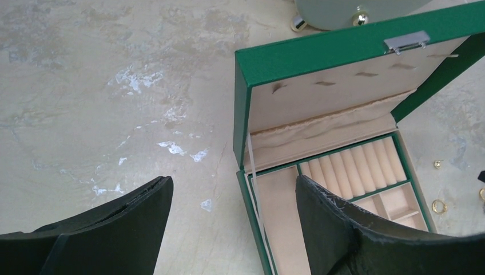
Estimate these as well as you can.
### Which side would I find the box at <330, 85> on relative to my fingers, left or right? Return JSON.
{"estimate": "right"}

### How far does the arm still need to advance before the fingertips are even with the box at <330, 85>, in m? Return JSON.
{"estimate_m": 0.099}

